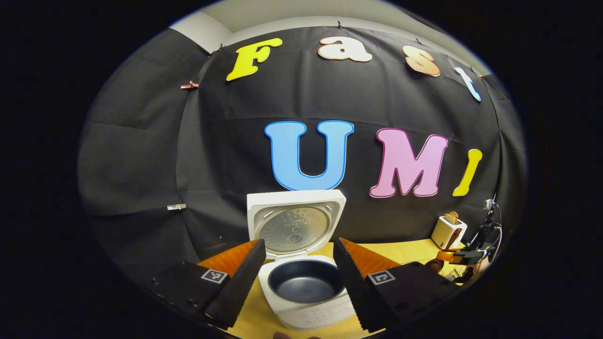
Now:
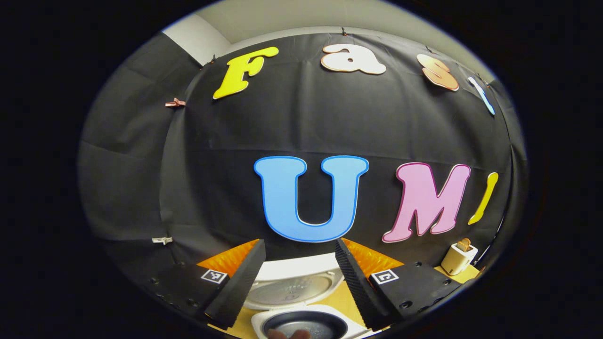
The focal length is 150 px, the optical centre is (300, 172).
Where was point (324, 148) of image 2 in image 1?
[320, 115]
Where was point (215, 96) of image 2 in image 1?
[228, 78]
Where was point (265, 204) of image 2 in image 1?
[273, 160]
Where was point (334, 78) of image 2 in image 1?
[328, 63]
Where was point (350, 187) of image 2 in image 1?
[340, 144]
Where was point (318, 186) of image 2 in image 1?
[315, 144]
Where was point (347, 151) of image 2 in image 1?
[337, 117]
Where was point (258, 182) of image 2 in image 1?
[268, 142]
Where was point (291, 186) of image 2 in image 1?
[294, 143]
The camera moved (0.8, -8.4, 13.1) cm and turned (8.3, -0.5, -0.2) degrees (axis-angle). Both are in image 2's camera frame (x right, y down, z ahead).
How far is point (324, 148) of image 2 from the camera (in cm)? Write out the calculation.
Match in image 1: (320, 115)
Lens distortion: too large to triangulate
Depth ≈ 42.6 cm
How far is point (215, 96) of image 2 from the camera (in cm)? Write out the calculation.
Match in image 1: (228, 78)
Lens distortion: too large to triangulate
Depth ≈ 51.4 cm
